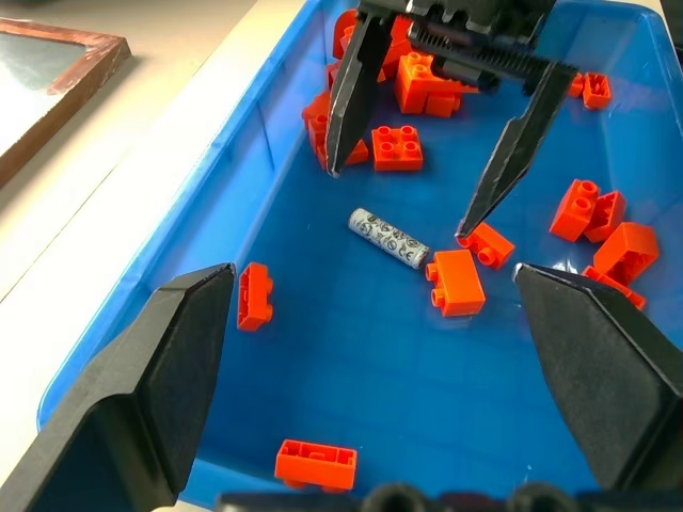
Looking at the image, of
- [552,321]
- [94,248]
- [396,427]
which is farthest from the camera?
[94,248]

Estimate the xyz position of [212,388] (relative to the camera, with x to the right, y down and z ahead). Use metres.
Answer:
(-0.026, 0.026, 0.085)

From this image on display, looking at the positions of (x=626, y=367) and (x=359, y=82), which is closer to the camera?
(x=626, y=367)

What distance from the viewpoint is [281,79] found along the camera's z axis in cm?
23.6

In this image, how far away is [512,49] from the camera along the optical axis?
16.3 centimetres

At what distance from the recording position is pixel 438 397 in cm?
18.4

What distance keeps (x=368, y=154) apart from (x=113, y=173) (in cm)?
15.8

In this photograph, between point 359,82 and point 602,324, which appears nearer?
point 602,324

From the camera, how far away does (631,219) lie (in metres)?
0.228

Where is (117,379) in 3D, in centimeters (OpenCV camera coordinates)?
(-3.2, 1.7, 6.0)

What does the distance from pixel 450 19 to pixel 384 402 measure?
15.8cm

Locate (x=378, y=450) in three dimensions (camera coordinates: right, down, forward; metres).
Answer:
(0.015, 0.078, 0.171)

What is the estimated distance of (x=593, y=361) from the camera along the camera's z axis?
0.074 metres

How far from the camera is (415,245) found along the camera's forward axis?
0.710 ft

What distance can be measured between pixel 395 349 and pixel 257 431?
0.230ft

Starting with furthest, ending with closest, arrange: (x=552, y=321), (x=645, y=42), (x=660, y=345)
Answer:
1. (x=645, y=42)
2. (x=552, y=321)
3. (x=660, y=345)

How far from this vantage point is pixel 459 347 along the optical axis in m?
0.197

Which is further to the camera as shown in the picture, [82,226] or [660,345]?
[82,226]

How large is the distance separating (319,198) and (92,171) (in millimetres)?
142

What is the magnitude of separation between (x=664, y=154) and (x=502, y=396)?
0.152 metres

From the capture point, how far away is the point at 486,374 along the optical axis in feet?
0.622

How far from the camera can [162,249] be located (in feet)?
0.519

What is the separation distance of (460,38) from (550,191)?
0.413 feet
